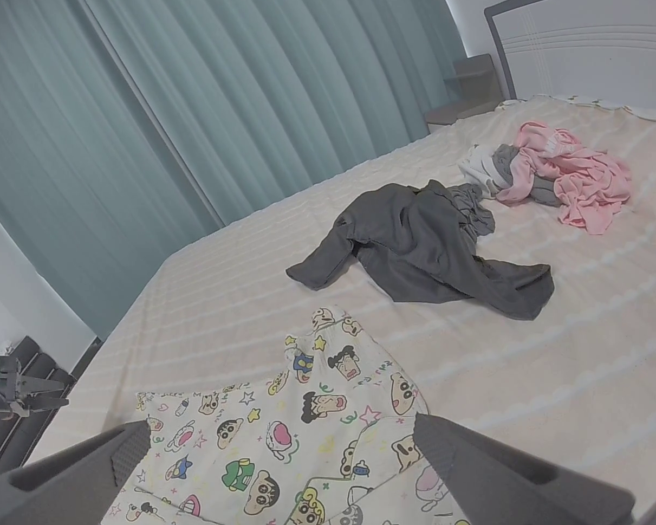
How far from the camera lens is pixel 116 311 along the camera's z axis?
71.91 inches

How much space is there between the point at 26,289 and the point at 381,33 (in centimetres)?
292.9

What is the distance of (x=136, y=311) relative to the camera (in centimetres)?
95.1

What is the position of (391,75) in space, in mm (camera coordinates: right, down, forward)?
(371, -991, 1366)

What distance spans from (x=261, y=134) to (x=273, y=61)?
15.12 inches

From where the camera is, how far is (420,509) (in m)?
0.203

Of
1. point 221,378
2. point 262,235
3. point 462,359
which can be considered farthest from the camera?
point 262,235

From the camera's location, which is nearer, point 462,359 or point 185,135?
point 462,359

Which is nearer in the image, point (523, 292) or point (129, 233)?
point (523, 292)

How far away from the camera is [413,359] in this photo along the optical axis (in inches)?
14.34

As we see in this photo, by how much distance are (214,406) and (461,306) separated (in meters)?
0.427

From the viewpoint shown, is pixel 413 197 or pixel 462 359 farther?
pixel 413 197

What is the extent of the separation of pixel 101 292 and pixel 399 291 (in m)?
2.252

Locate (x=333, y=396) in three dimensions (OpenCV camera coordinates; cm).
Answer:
(1.2, 17.7, 35.0)

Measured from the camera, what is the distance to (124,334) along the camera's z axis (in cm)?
81.4

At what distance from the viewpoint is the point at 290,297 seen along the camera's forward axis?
0.611 metres

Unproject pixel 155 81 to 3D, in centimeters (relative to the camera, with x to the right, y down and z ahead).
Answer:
(-86.9, -99.3, 116.9)

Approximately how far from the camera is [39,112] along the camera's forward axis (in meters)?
1.046

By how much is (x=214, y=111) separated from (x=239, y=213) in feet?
1.950

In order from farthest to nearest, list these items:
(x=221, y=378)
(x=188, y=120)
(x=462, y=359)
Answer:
(x=188, y=120), (x=221, y=378), (x=462, y=359)

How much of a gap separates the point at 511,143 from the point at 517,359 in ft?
2.008

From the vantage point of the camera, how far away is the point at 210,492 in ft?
0.908

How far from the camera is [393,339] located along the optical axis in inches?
15.90
